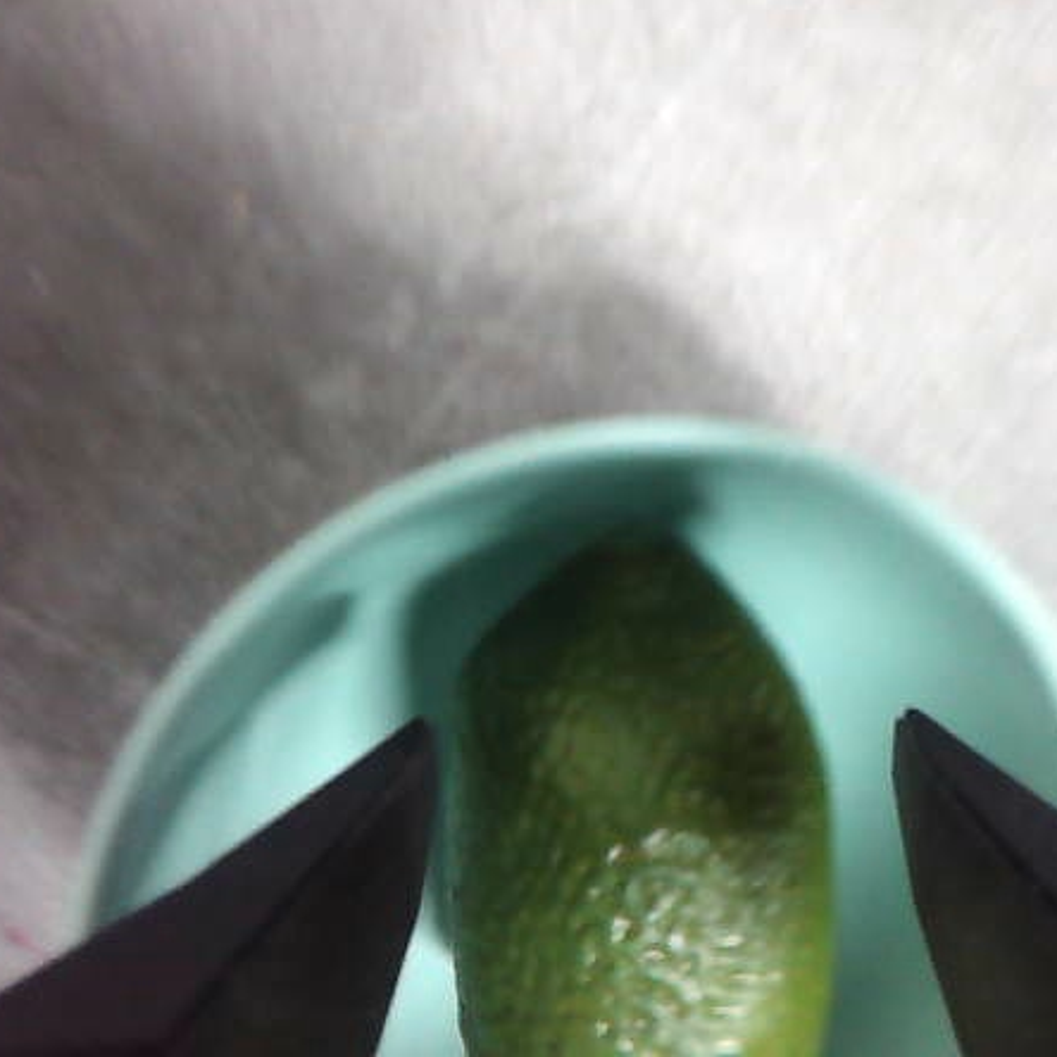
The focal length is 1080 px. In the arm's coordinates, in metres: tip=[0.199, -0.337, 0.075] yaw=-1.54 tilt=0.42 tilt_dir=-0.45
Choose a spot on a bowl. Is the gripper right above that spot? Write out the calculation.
Bowl: pixel (939, 632)
Spot straight below the gripper: (678, 746)
Gap right in the picture ~ 0.048 m
Gap up in the picture ~ 0.008 m
Picture right, in the arm's axes = (cos(yaw), sin(yaw)) = (cos(-1.54), sin(-1.54)) = (0.031, -1.000)
Picture up, in the arm's axes = (-sin(yaw), cos(yaw)) = (1.000, 0.031)
Move = gap right * picture right + gap up * picture up = 0.048 * (0.031, -1.000) + 0.008 * (1.000, 0.031) = (0.009, -0.048) m
Goal = tip + move = (0.199, -0.337) + (0.009, -0.048) = (0.208, -0.385) m
Length of the move = sqrt(0.009**2 + (-0.048)**2) = 0.049 m
Lined up (within 0.02 m)? 0.049 >= 0.02, so no
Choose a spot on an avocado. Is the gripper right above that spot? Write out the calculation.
Avocado: pixel (636, 829)
Spot straight below the gripper: (678, 746)
Gap right in the picture ~ -0.005 m
Gap up in the picture ~ -0.008 m
Picture right, in the arm's axes = (cos(yaw), sin(yaw)) = (cos(-1.54), sin(-1.54)) = (0.031, -1.000)
Picture up, in the arm's axes = (-sin(yaw), cos(yaw)) = (1.000, 0.031)
Move = gap right * picture right + gap up * picture up = -0.005 * (0.031, -1.000) + (-0.008) * (1.000, 0.031) = (-0.008, 0.005) m
Goal = tip + move = (0.199, -0.337) + (-0.008, 0.005) = (0.191, -0.332) m
Length of the move = sqrt((-0.008)**2 + 0.005**2) = 0.009 m
Lined up (within 0.02 m)? 0.009 < 0.02, so yes
